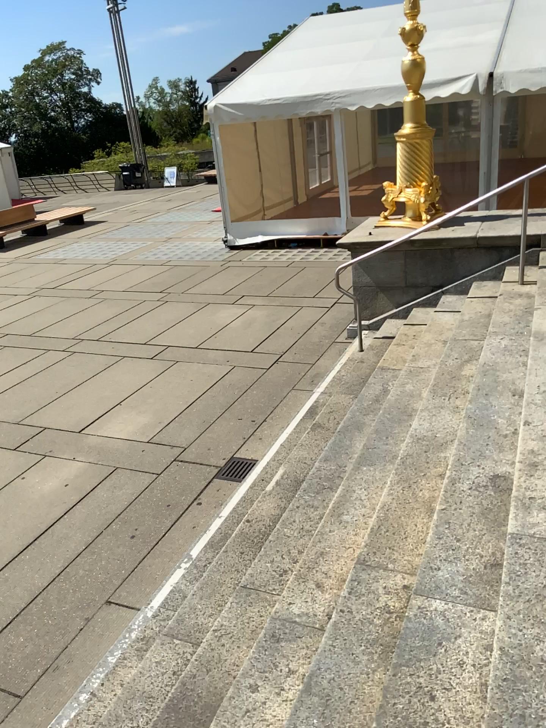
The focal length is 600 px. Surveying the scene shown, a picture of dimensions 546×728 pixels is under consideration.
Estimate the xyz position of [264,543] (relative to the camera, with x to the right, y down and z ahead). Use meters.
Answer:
(-0.04, 1.01, 3.25)

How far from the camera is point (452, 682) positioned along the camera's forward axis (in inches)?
71.7

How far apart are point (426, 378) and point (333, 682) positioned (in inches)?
104

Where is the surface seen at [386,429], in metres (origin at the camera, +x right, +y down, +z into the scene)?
(0.73, 0.47, 3.84)

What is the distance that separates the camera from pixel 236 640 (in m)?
2.56

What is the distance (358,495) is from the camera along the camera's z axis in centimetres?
323

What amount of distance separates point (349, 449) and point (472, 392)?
0.84m

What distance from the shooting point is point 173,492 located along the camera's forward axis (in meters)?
4.44

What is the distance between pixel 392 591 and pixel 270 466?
1.97 metres

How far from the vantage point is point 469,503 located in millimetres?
2594

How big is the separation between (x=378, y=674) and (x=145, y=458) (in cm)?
327

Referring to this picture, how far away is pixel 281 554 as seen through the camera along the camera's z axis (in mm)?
3051

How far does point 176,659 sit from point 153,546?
4.15ft

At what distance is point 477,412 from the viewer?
3.40 meters

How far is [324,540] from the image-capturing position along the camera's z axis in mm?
2965

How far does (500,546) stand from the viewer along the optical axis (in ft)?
7.50

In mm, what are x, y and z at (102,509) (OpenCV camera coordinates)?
(-1217, 1100, 4336)

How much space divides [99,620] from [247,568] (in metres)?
0.93
